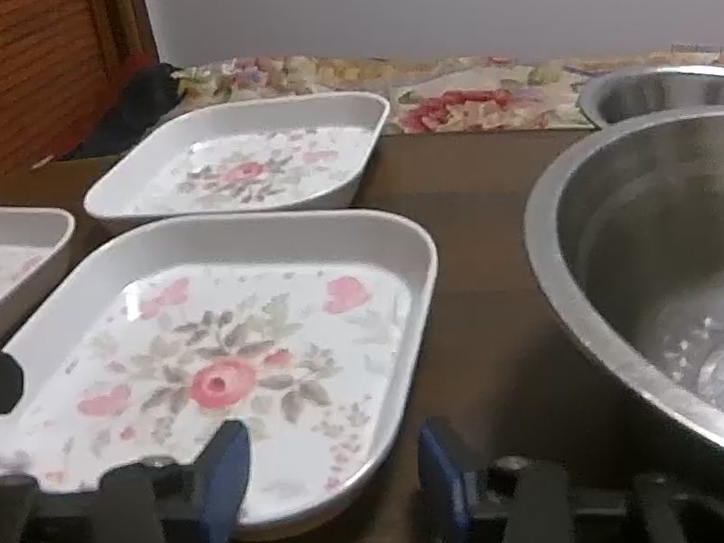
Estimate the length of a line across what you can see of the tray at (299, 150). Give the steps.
True size ≈ 14.9 cm
Edge pixels: (105, 174), (374, 145)
Size in pixels = √((374 - 105)² + (174 - 145)²) = 271 px
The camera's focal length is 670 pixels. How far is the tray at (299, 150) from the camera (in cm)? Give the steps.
Depth = focal length · true size / size in pixels = 670 · 14.9 / 271 = 36.8 cm
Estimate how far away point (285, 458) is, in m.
0.161
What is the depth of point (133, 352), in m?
0.209
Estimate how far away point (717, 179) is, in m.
0.208
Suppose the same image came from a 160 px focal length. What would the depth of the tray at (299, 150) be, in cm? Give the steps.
Depth = focal length · true size / size in pixels = 160 · 14.9 / 271 = 8.8 cm
